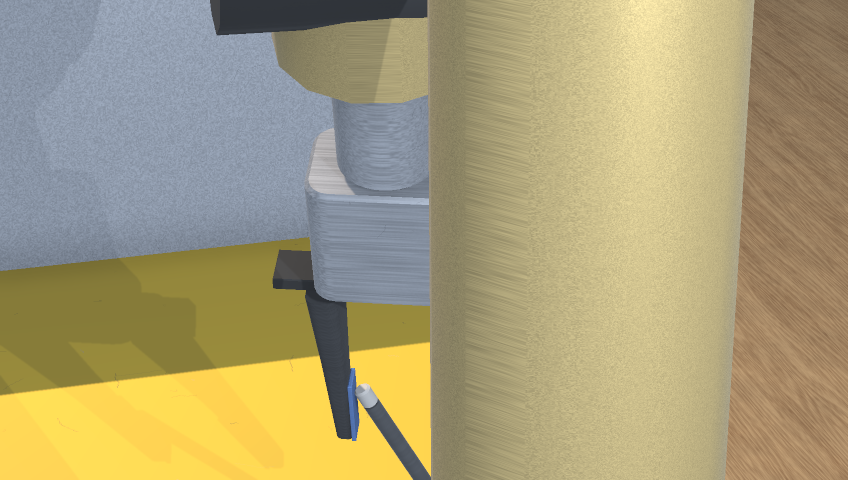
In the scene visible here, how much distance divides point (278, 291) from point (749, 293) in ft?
6.306

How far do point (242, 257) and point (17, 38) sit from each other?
228 mm

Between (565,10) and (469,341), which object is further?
(469,341)

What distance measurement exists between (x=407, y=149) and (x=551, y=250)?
274 mm

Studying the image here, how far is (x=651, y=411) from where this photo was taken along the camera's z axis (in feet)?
1.604

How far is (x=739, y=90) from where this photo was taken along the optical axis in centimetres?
47.7

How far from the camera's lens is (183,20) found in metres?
1.376

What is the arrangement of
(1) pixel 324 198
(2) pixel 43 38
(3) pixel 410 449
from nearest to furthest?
1. (1) pixel 324 198
2. (3) pixel 410 449
3. (2) pixel 43 38

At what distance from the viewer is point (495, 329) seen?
1.593 feet

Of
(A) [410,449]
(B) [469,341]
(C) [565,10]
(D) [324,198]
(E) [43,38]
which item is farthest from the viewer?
(E) [43,38]

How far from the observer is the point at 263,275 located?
1.406m

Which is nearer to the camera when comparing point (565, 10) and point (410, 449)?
point (565, 10)

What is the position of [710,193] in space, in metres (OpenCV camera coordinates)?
(0.070, -0.011, 0.475)

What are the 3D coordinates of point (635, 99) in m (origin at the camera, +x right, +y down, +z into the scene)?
(0.049, -0.033, 0.454)

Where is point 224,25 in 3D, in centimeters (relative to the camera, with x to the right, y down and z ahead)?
(-6.7, -7.2, 65.6)

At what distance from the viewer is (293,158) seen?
4.720 ft

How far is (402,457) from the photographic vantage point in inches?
34.76

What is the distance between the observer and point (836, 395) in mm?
2878

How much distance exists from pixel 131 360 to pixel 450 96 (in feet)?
2.771

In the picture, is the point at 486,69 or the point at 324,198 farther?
the point at 324,198

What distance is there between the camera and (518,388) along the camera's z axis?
0.487m

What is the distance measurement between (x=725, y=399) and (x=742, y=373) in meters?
2.464

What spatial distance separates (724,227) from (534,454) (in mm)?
74
